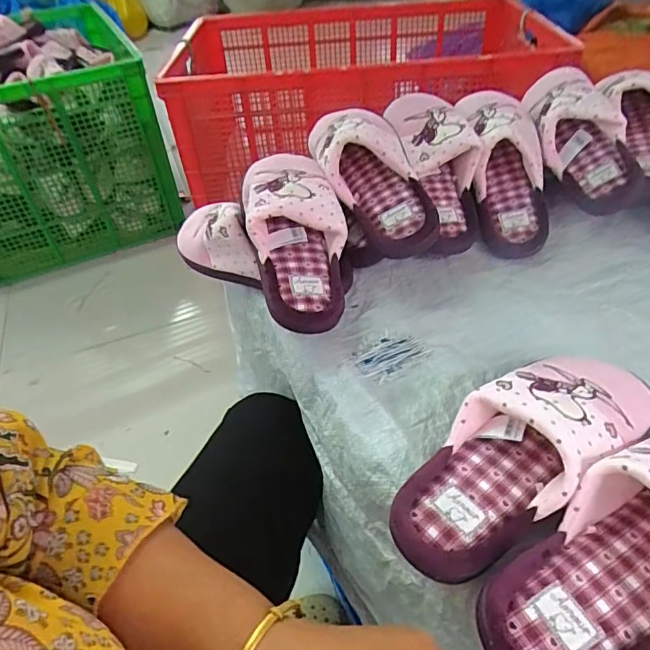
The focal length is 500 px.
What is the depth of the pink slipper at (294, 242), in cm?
52.0
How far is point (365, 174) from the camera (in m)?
0.528
